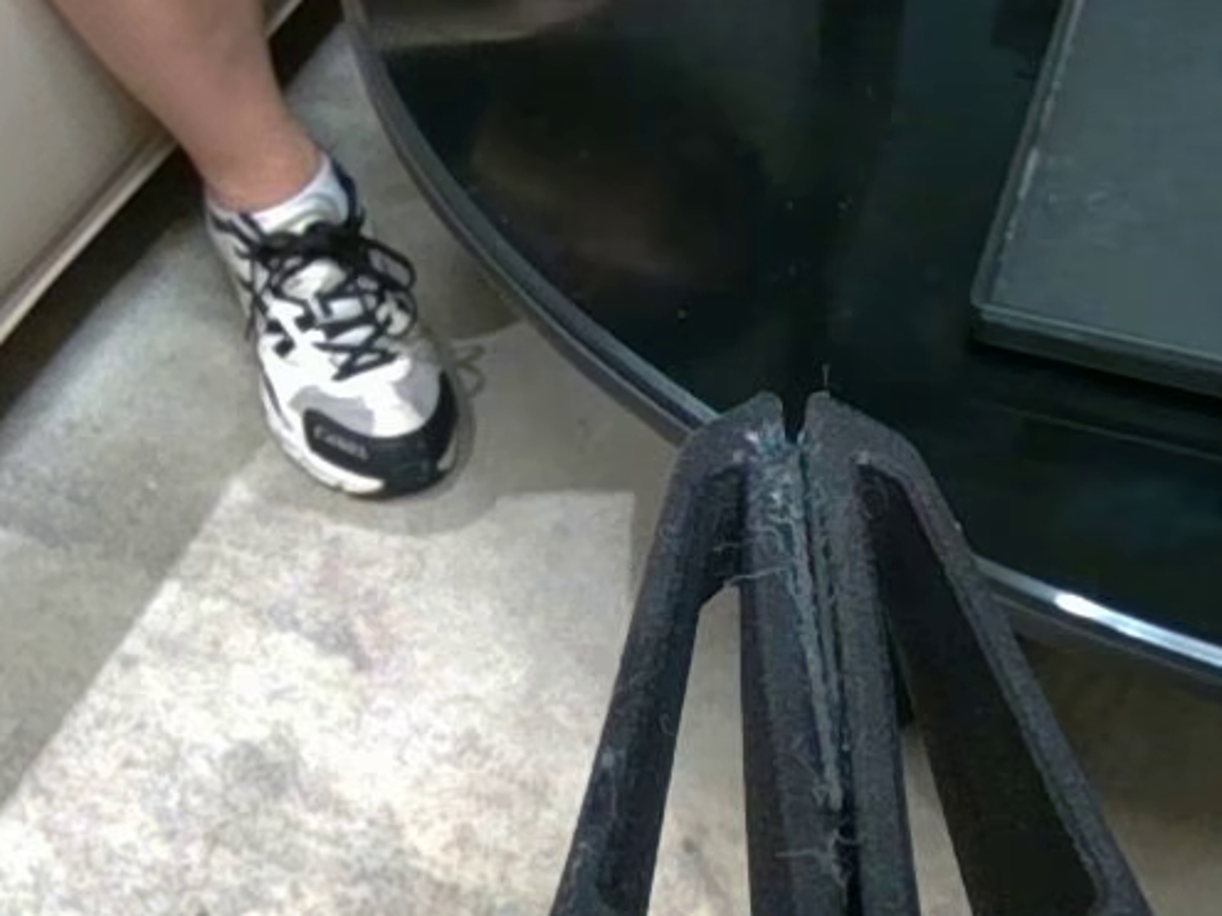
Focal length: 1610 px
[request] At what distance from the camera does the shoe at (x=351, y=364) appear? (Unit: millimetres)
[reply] 988 millimetres
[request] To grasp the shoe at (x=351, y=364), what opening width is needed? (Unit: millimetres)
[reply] 103 millimetres
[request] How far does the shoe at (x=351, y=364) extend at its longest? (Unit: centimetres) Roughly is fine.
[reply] 19 centimetres
